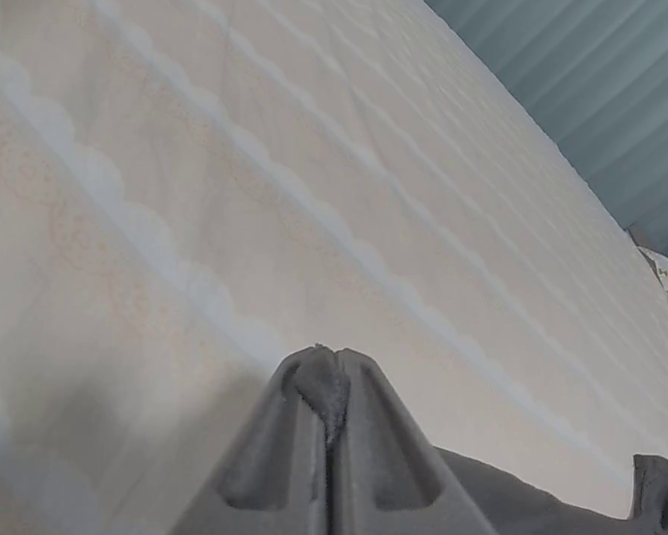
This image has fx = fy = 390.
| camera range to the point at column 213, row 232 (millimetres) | 150 |
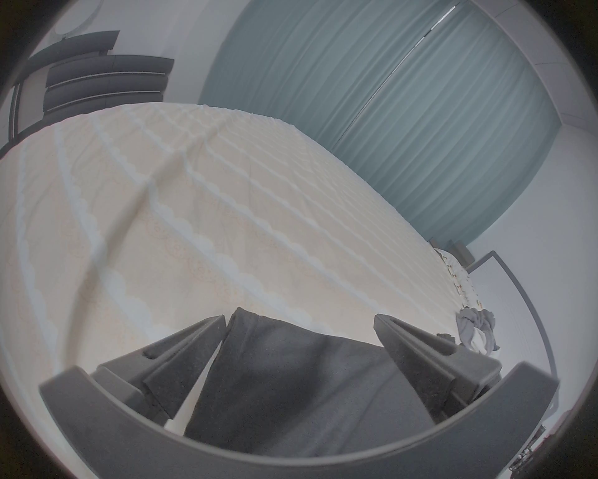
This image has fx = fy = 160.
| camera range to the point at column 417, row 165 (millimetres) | 1120 |
